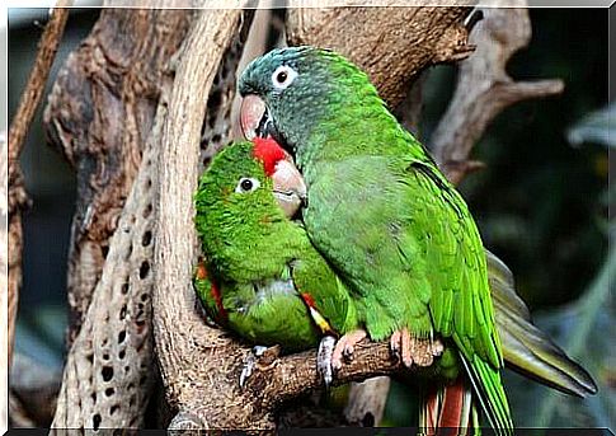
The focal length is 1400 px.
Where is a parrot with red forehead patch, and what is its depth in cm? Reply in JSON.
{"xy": [263, 254], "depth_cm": 95.9}
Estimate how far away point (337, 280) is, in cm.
96.3
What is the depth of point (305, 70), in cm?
98.1
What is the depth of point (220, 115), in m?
1.129
